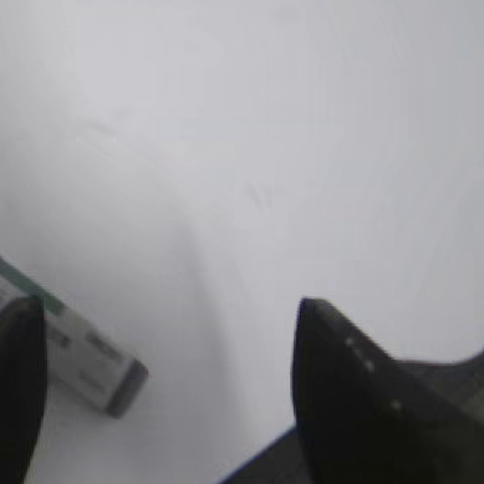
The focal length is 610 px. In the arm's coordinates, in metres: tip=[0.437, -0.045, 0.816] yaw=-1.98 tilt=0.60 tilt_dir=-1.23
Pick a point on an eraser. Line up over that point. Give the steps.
Eraser: at (83, 345)
Spot straight below the gripper: (92, 318)
Offset right in the picture: about -0.003 m
Offset up in the picture: about -0.006 m
Picture right, in the arm's axes = (cos(yaw), sin(yaw)) = (cos(-1.98), sin(-1.98)) = (-0.398, -0.917)
Picture up, in the arm's axes = (-sin(yaw), cos(yaw)) = (0.917, -0.398)
Move = offset right * picture right + offset up * picture up = -0.003 * (-0.398, -0.917) + (-0.006) * (0.917, -0.398) = (-0.004, 0.005) m
New position = tip + move = (0.437, -0.045) + (-0.004, 0.005) = (0.433, -0.040) m
Length of the move = sqrt((-0.004)^2 + 0.005^2) = 0.006 m
Lined up already (within 0.02 m)? 0.006 < 0.02, so yes
